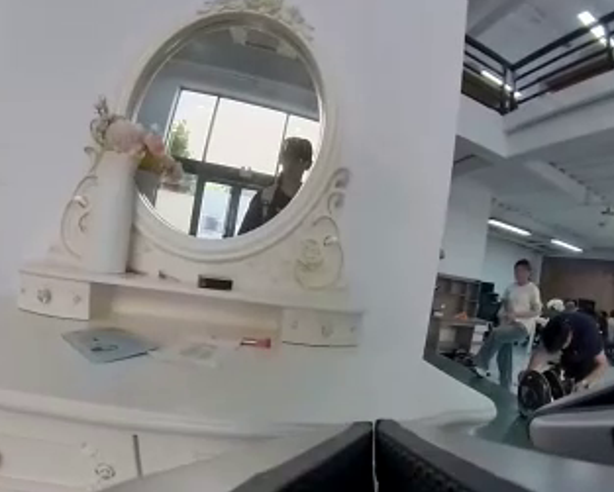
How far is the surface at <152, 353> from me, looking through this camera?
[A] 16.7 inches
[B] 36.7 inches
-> [A]
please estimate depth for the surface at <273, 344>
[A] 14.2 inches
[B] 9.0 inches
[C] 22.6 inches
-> [C]
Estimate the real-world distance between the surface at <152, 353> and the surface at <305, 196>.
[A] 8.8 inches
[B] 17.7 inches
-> [B]
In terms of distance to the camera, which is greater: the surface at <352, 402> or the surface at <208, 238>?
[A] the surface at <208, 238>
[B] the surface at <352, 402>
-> [A]
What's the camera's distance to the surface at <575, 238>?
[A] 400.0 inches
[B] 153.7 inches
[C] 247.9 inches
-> [B]
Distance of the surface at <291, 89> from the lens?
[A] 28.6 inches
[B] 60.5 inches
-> [A]
